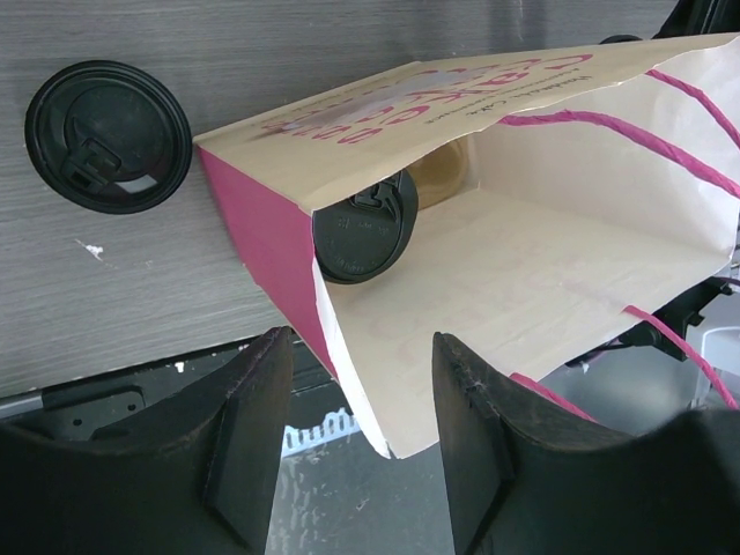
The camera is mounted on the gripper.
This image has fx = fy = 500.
1. Is point [241, 339] or is point [539, 419] the farther one from the camera?
point [241, 339]
2. Point [120, 412] is how far from the camera (m)?
0.403
3. Check whether the distance from the camera to point [81, 49] exceeds 0.16 metres.
yes
4. In this image, which is closer: point [217, 423] or point [200, 286]?
point [217, 423]
